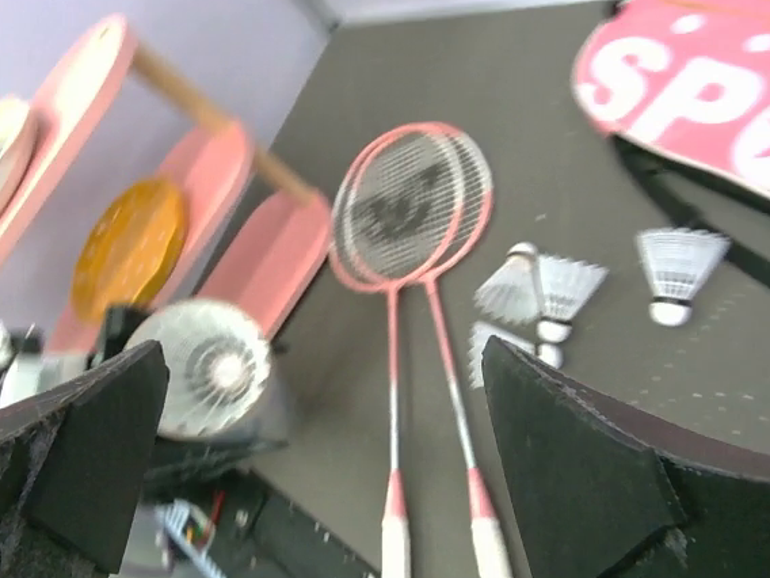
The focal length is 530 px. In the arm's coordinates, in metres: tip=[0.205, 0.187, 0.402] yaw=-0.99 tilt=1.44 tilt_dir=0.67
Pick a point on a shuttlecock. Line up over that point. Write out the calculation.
Shuttlecock: pixel (681, 258)
Spot straight below the gripper: (601, 507)
Error right in the image: about 0.113 m
Error up in the image: about 0.177 m
Image right, in the arm's axes = (cos(yaw), sin(yaw)) = (cos(-0.99), sin(-0.99)) = (0.549, -0.836)
Image up, in the arm's axes = (-sin(yaw), cos(yaw)) = (0.836, 0.549)
Move = error right * image right + error up * image up = 0.113 * (0.549, -0.836) + 0.177 * (0.836, 0.549) = (0.210, 0.003) m
Target = tip + move = (0.205, 0.187) + (0.210, 0.003) = (0.415, 0.190) m
Distance to move = sqrt(0.210^2 + 0.003^2) = 0.210 m
Lined up to begin with (within 0.02 m)? 0.210 >= 0.02, so no
